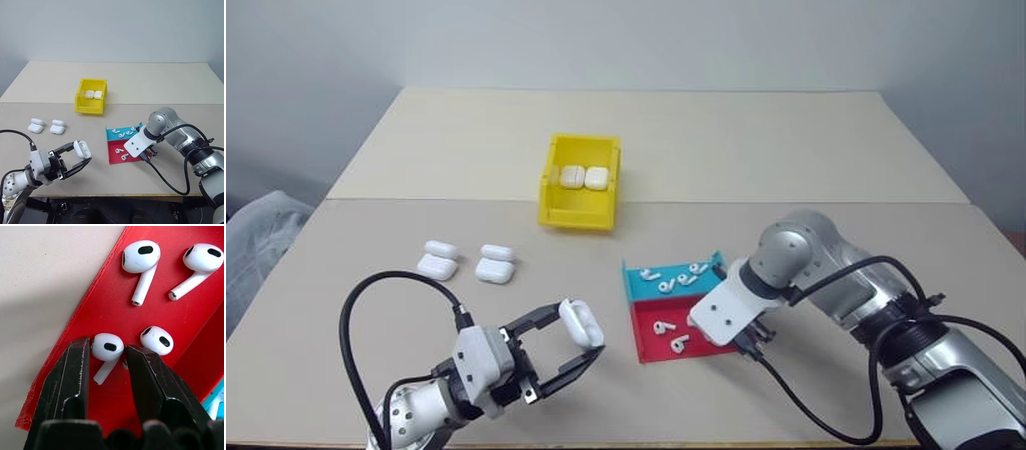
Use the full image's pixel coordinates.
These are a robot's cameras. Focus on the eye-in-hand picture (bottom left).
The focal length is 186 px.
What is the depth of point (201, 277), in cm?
9.4
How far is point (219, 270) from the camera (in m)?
0.10
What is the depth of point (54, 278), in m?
0.09
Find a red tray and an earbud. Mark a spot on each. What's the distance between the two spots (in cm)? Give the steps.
Red tray: at (87, 314), depth ≈ 9.9 cm
Earbud: at (162, 341), depth ≈ 9.7 cm
Offset across the image ≈ 4.2 cm
Depth offset = 9.9 - 9.7 = 0.2 cm
Distance = √(offset across the image² + depth offset²) = √(4.2² + 0.2²) = 4.2 cm
